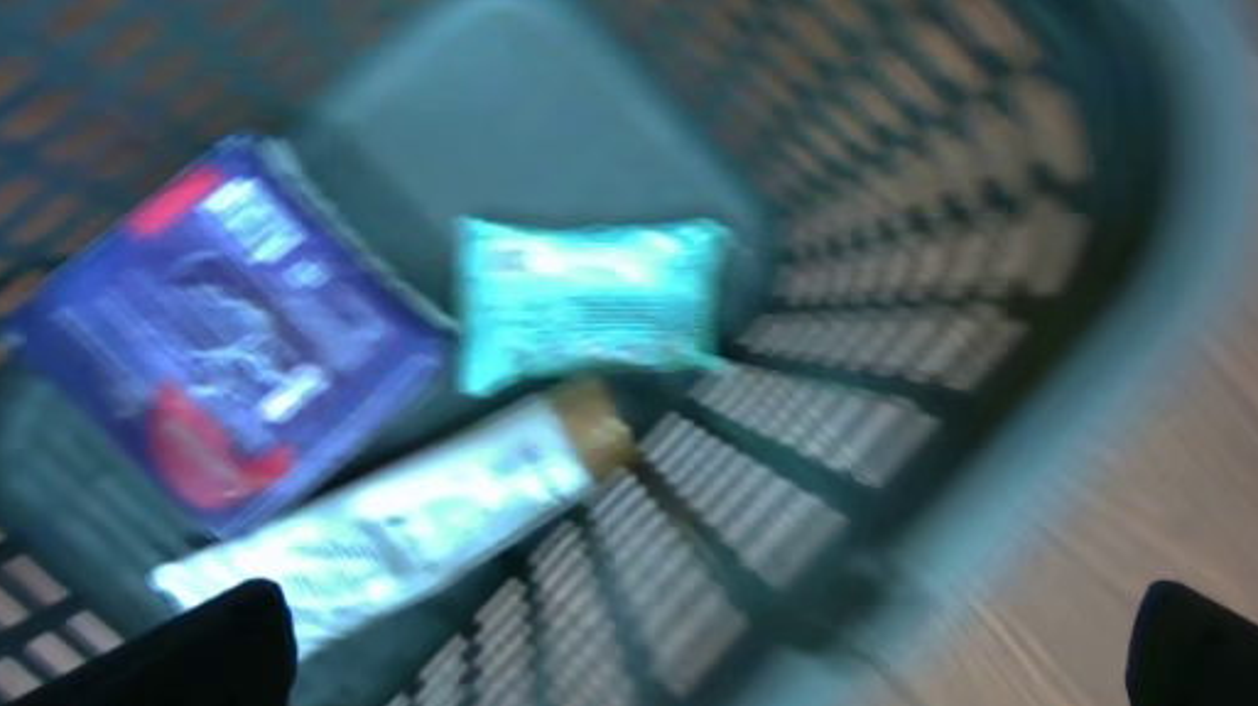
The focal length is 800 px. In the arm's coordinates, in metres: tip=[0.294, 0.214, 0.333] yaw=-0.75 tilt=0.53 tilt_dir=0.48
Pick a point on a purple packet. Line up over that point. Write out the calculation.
Purple packet: pixel (221, 329)
Spot straight below the gripper: (579, 438)
Offset right in the image ≈ -0.148 m
Offset up in the image ≈ 0.046 m
Image right, in the arm's axes = (cos(yaw), sin(yaw)) = (cos(-0.75), sin(-0.75)) = (0.732, -0.682)
Image up, in the arm's axes = (-sin(yaw), cos(yaw)) = (0.682, 0.732)
Move = offset right × image right + offset up × image up = -0.148 × (0.732, -0.682) + 0.046 × (0.682, 0.732) = (-0.077, 0.135) m
Target = tip + move = (0.294, 0.214) + (-0.077, 0.135) = (0.217, 0.349) m
Distance to move = √((-0.077)² + 0.135²) = 0.155 m
Lined up already (within 0.02 m)? 0.155 ≥ 0.02, so no
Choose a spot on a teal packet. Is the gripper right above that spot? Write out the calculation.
Teal packet: pixel (587, 300)
Spot straight below the gripper: (579, 438)
Offset right in the image ≈ 0.004 m
Offset up in the image ≈ 0.066 m
Image right, in the arm's axes = (cos(yaw), sin(yaw)) = (cos(-0.75), sin(-0.75)) = (0.732, -0.682)
Image up, in the arm's axes = (-sin(yaw), cos(yaw)) = (0.682, 0.732)
Move = offset right × image right + offset up × image up = 0.004 × (0.732, -0.682) + 0.066 × (0.682, 0.732) = (0.048, 0.046) m
Target = tip + move = (0.294, 0.214) + (0.048, 0.046) = (0.342, 0.260) m
Distance to move = √(0.048² + 0.046²) = 0.066 m
Lined up (within 0.02 m)? 0.066 ≥ 0.02, so no
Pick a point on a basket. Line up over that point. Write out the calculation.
Basket: pixel (925, 84)
Spot straight below the gripper: (579, 438)
Offset right in the image ≈ 0.100 m
Offset up in the image ≈ 0.123 m
Image right, in the arm's axes = (cos(yaw), sin(yaw)) = (cos(-0.75), sin(-0.75)) = (0.732, -0.682)
Image up, in the arm's axes = (-sin(yaw), cos(yaw)) = (0.682, 0.732)
Move = offset right × image right + offset up × image up = 0.100 × (0.732, -0.682) + 0.123 × (0.682, 0.732) = (0.157, 0.022) m
Target = tip + move = (0.294, 0.214) + (0.157, 0.022) = (0.451, 0.236) m
Distance to move = √(0.157² + 0.022²) = 0.159 m
Lined up already (within 0.02 m)? 0.159 ≥ 0.02, so no
